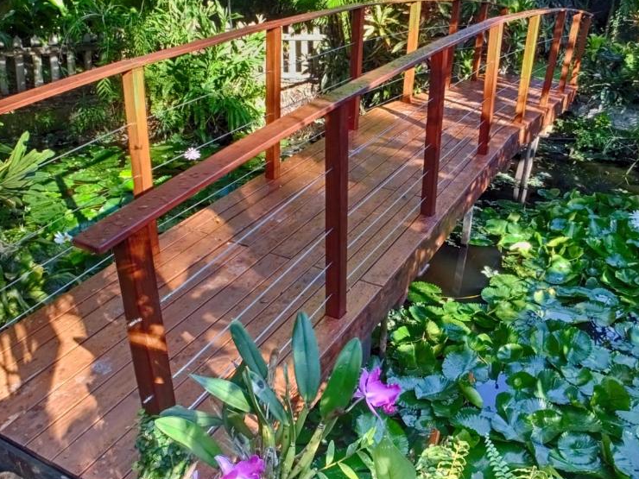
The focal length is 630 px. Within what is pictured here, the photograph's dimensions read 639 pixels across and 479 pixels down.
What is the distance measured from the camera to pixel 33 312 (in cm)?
264

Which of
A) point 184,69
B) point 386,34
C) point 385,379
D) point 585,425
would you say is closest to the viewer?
point 585,425

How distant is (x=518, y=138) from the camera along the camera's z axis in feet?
15.9

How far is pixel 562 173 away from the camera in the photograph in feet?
21.9

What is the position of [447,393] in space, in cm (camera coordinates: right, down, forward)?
(59, 71, 290)

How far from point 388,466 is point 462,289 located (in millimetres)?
2931

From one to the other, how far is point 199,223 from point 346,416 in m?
1.28

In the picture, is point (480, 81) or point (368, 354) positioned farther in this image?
point (480, 81)

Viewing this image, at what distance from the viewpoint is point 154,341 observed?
5.21ft

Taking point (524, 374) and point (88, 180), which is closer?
point (524, 374)

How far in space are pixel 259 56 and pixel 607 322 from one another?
410 centimetres

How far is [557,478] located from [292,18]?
8.96ft

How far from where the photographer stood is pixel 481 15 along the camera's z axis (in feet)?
20.1

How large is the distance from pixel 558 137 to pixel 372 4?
4.16 m

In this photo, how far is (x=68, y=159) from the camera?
210 inches

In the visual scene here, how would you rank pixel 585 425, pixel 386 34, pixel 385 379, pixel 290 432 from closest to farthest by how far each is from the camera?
pixel 290 432 → pixel 585 425 → pixel 385 379 → pixel 386 34

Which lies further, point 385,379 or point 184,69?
point 184,69

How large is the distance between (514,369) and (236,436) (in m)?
1.98

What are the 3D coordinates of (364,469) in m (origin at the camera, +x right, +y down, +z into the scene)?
(0.17, 0.84, 2.30)

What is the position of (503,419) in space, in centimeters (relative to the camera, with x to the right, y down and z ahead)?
(81, 80, 278)

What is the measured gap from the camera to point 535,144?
5.82 m

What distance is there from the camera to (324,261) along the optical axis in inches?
116

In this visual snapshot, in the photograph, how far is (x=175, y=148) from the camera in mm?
5713
